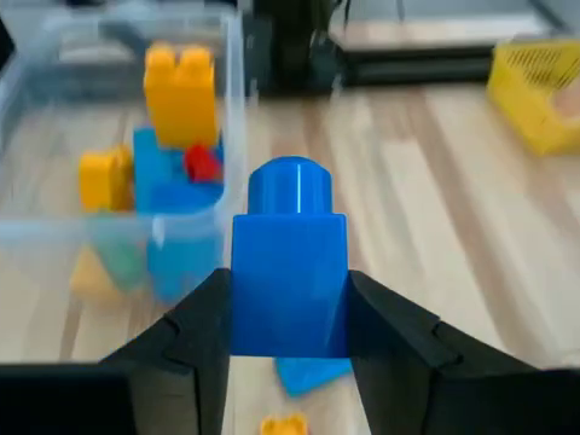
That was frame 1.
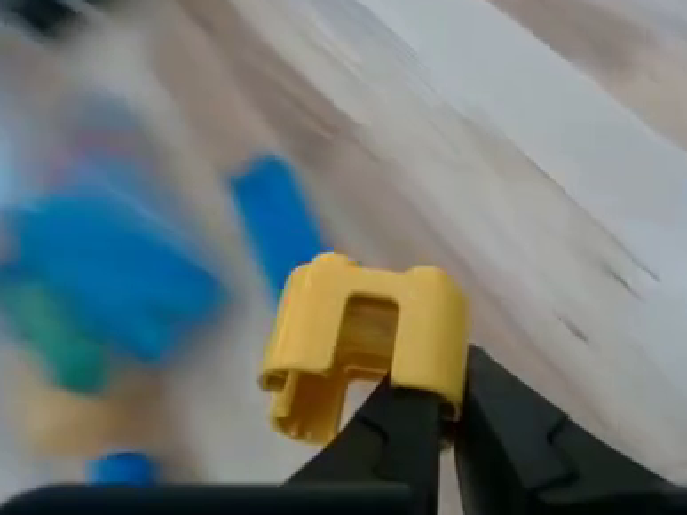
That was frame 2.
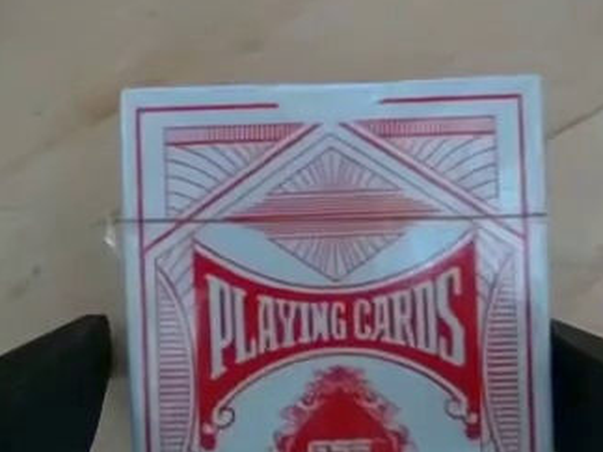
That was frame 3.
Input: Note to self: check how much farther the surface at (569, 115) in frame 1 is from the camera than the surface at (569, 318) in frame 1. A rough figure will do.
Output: about 0.11 metres
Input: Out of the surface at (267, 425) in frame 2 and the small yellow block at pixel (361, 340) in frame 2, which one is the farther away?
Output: the surface at (267, 425) in frame 2
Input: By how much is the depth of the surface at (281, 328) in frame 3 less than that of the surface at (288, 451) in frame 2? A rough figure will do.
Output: 0.18 metres
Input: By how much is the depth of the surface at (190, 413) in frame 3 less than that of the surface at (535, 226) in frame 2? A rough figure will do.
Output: 0.15 metres
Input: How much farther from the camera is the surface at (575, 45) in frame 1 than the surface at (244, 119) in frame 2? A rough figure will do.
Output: 0.17 metres
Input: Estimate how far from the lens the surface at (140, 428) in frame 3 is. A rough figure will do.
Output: about 0.09 metres
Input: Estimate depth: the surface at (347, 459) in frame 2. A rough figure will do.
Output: about 0.06 metres
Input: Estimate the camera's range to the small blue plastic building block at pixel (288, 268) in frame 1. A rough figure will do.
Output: about 0.10 metres
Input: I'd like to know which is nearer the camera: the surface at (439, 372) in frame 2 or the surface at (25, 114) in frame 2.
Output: the surface at (439, 372) in frame 2
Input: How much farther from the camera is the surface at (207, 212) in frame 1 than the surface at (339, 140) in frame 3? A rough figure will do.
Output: 0.15 metres
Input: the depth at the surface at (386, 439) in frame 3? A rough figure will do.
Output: about 0.09 metres
